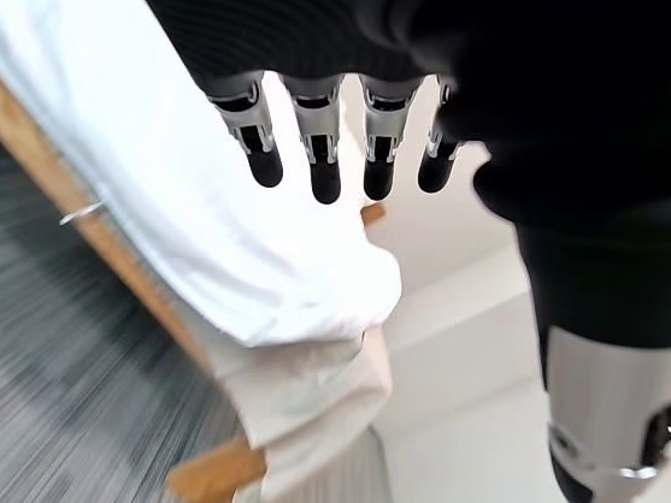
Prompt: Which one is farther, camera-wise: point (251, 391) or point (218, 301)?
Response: point (251, 391)

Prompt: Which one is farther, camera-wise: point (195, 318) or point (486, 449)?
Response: point (486, 449)

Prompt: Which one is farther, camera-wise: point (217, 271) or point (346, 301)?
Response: point (346, 301)

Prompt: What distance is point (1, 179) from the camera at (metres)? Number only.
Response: 0.753

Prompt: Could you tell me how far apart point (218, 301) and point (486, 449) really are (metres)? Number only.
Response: 1.650

